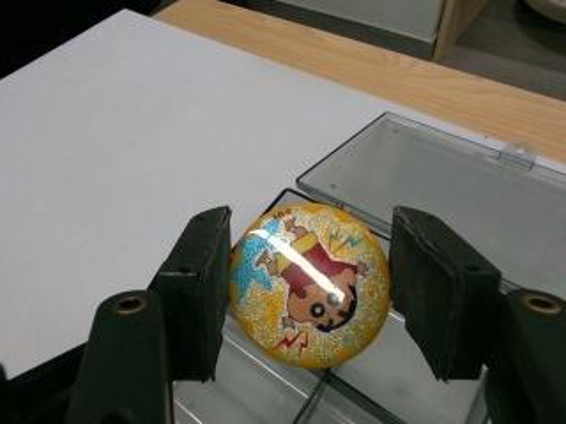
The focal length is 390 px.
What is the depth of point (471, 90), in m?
0.333
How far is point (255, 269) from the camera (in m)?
0.089
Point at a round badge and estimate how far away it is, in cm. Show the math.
Pixel: (308, 269)
Opposite edges: (310, 204), (310, 366)
Apparent size = 366 − 204 = 162 px
Physical size ≈ 3.8 cm
Depth = focal length × physical size ÷ apparent size = 390 × 3.8 ÷ 162 = 9.1 cm
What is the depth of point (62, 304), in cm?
21.7
